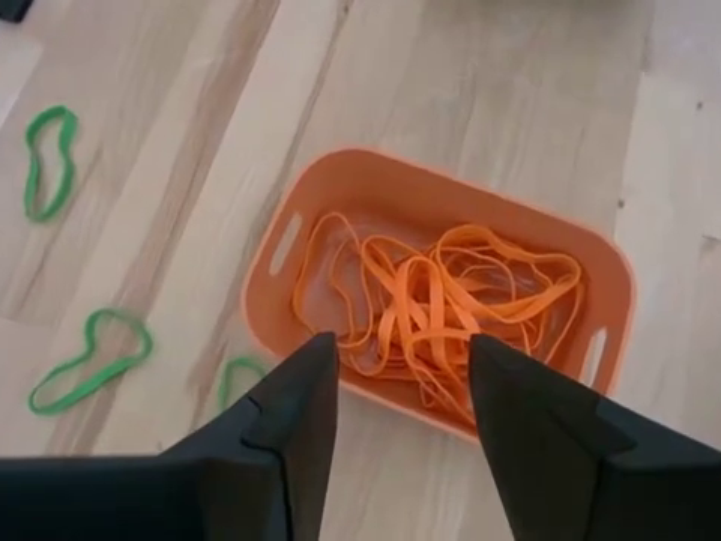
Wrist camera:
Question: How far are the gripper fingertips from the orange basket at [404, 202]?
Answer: Looks like 0.144 m.

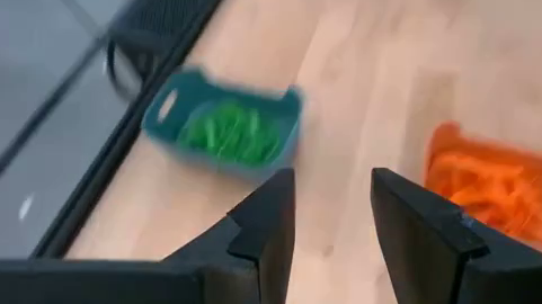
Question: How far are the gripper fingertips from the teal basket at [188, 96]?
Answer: Looks like 0.341 m.

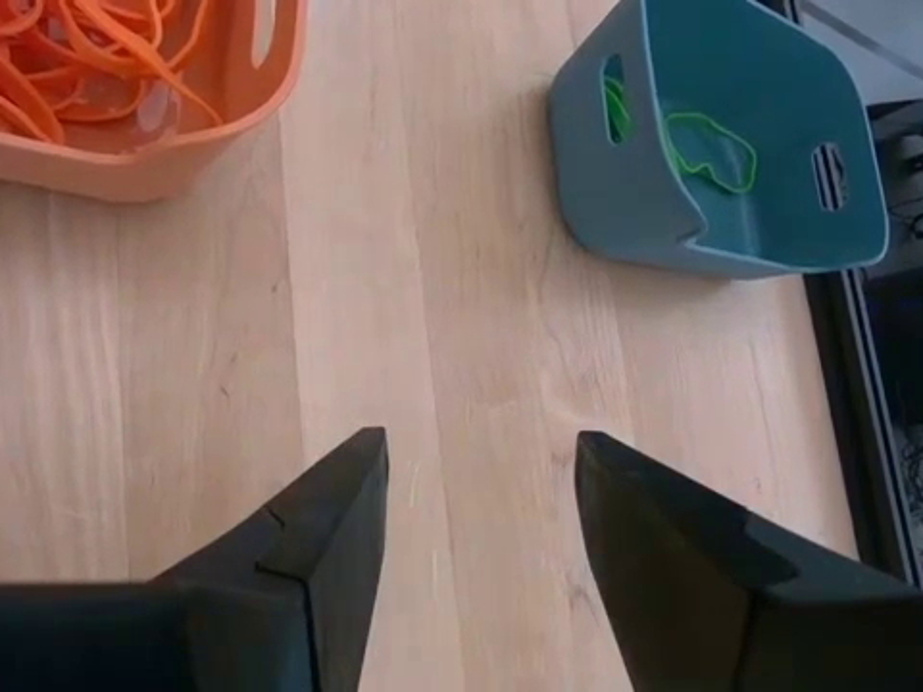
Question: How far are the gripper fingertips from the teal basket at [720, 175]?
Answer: Looks like 0.269 m.

